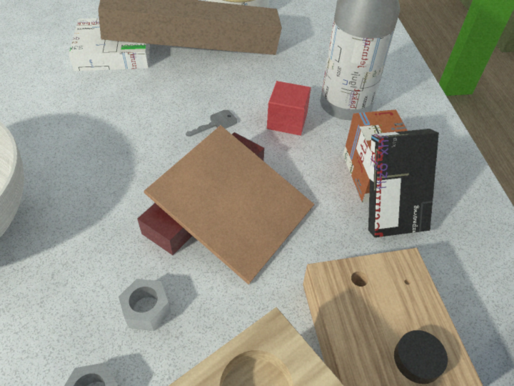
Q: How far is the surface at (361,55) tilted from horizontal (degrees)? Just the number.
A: 90
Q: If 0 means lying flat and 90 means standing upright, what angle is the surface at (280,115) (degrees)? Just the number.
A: 90
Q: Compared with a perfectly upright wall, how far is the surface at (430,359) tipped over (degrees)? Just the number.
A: 90
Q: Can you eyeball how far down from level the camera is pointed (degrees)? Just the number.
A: 50
